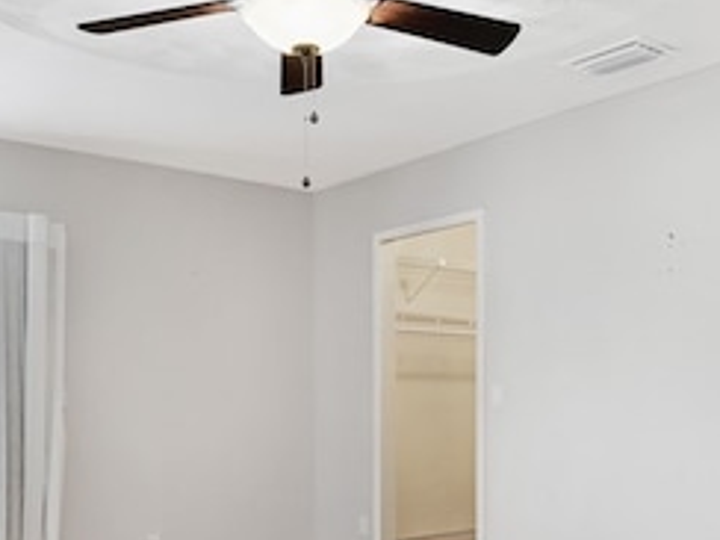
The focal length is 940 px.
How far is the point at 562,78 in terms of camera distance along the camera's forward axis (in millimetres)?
4093

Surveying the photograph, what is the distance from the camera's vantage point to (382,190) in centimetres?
560

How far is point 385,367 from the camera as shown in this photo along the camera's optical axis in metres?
5.51

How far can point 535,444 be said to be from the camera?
14.8 ft

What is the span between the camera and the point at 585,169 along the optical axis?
4.43 m

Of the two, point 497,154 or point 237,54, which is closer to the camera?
point 237,54

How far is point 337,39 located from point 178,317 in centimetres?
314

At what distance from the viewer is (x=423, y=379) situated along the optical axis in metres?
6.62

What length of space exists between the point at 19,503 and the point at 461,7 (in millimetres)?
3122

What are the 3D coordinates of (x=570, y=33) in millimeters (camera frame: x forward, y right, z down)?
(3567, 752, -823)

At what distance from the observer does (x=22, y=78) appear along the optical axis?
3952 mm

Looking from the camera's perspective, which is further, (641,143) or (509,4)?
(641,143)

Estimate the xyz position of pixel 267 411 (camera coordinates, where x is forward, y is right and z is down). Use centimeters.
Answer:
(573, -57, 88)

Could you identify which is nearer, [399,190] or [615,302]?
[615,302]

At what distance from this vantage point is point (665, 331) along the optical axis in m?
4.02

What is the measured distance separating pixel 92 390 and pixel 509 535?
2335 mm

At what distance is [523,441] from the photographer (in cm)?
458

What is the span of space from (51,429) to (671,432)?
2.98m

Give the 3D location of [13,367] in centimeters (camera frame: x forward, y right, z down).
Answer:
(461, -172, 49)

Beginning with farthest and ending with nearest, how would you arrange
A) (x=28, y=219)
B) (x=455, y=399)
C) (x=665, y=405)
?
(x=455, y=399)
(x=28, y=219)
(x=665, y=405)

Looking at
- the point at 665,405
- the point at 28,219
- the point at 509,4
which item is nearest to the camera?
the point at 509,4

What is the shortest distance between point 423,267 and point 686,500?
2968 millimetres

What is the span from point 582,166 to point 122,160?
8.16 ft
